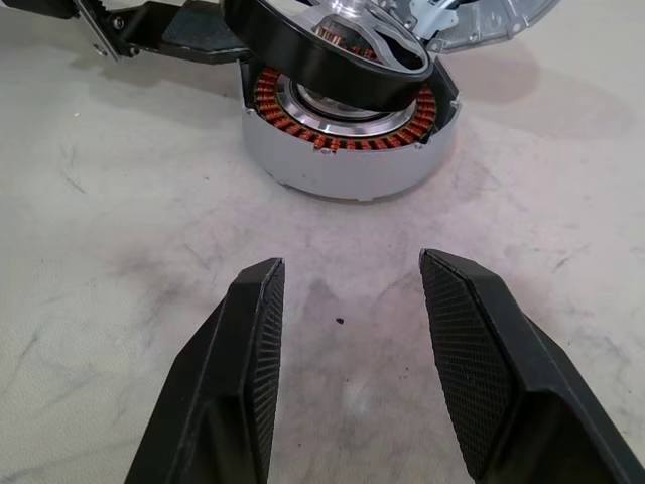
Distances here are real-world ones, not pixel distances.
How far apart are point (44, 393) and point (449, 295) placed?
122 mm

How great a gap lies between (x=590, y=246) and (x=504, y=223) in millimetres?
35

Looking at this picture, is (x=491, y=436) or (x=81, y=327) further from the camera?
(x=81, y=327)

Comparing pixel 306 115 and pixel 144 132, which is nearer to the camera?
pixel 306 115

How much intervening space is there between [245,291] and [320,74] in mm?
82

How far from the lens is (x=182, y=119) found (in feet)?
0.63

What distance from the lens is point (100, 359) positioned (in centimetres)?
12.7

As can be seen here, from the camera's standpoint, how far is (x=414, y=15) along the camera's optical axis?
180mm

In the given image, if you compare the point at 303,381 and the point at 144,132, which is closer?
the point at 303,381

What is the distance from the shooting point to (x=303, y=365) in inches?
5.11

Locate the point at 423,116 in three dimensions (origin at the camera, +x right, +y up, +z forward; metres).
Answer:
(0.044, 0.052, 0.166)

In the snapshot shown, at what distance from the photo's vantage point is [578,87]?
0.23 metres

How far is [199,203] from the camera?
164mm

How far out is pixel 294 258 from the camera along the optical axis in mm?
152

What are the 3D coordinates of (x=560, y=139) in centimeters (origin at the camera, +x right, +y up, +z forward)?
(12.3, 5.1, 20.1)

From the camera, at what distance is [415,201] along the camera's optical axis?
6.70 inches

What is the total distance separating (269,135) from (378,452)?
111 millimetres
